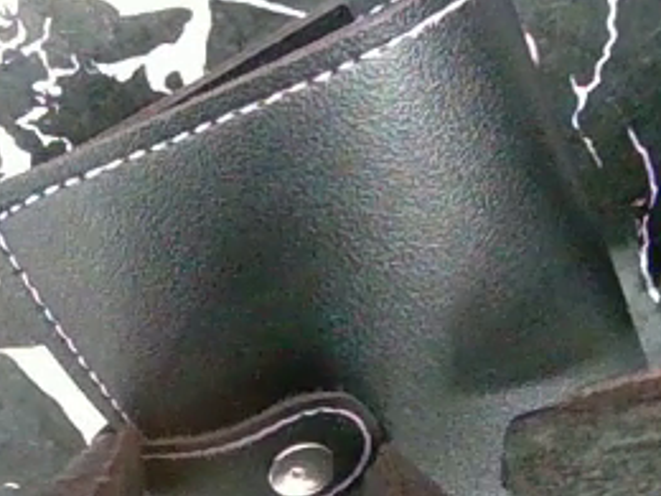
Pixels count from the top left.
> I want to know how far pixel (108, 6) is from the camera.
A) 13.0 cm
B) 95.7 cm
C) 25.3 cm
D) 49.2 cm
A
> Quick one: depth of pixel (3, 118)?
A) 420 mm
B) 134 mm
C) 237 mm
B
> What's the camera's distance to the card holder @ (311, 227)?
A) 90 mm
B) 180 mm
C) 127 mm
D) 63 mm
C
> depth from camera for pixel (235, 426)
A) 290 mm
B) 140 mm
B
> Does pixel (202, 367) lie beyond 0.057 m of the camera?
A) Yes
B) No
A
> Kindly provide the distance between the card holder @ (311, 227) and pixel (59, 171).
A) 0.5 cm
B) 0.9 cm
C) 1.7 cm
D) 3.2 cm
D
